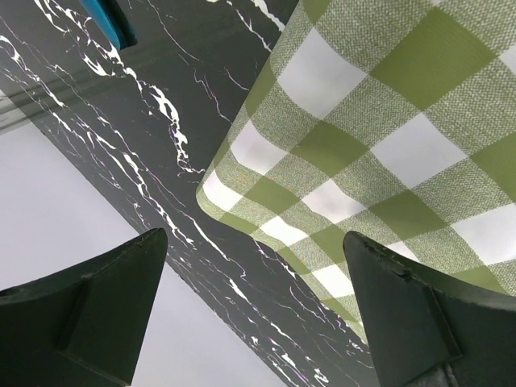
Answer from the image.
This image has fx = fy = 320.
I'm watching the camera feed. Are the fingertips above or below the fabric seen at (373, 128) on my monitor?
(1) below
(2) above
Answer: 1
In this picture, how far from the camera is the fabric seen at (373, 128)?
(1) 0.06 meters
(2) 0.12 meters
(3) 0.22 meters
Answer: 2
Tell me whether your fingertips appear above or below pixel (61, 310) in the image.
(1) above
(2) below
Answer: 1
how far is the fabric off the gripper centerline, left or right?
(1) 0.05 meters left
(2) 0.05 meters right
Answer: 2
